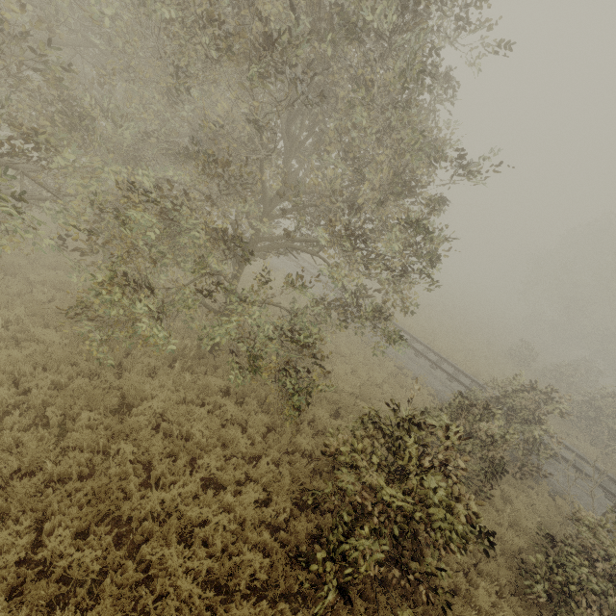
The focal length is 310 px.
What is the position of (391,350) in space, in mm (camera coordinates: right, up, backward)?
(4460, -2295, -16500)

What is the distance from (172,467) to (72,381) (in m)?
3.47

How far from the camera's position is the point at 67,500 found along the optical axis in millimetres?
5453

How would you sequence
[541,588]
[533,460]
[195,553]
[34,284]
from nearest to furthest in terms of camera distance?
[195,553]
[541,588]
[34,284]
[533,460]

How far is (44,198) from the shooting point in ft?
27.6

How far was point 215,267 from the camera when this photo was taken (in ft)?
22.7

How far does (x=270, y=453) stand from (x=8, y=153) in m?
8.43

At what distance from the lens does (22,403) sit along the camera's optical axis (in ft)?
22.1

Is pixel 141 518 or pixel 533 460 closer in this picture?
pixel 141 518

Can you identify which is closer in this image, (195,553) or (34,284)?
(195,553)

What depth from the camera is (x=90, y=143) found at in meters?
7.28

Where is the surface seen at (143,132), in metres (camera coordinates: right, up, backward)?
(-4.21, 4.50, -7.89)

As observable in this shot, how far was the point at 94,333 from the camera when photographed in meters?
6.56

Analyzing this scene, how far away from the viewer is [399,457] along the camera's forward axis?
6066mm

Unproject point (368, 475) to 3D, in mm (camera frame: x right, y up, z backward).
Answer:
(1073, -2997, -5496)

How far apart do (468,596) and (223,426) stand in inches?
275

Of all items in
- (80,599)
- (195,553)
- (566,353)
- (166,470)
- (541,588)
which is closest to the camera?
(80,599)

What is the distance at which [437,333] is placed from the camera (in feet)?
76.8

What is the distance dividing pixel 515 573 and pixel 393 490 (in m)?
5.94

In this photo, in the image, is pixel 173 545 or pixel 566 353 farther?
pixel 566 353

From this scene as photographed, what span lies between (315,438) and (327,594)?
14.4 feet

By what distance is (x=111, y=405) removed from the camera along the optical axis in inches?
283

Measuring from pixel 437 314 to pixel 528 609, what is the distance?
76.4ft
